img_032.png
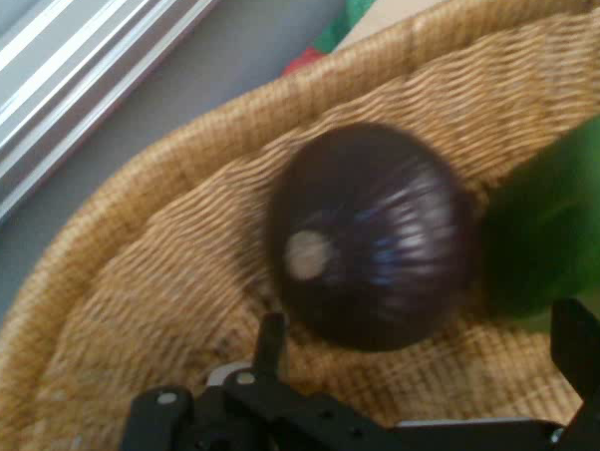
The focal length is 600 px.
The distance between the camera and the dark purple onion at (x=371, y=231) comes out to 0.182 m.
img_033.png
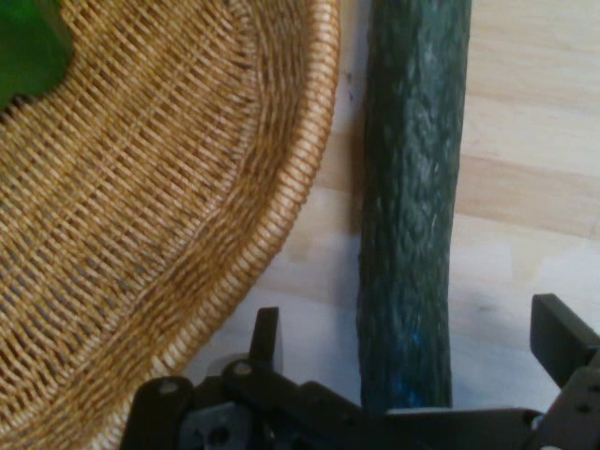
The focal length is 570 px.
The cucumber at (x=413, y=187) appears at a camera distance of 0.199 m.
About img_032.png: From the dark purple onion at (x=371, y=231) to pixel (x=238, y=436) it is 0.084 m.
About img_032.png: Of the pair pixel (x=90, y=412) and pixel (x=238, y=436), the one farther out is pixel (x=90, y=412).
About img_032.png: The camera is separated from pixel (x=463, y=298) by 0.199 m.
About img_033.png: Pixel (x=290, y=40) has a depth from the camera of 0.236 m.
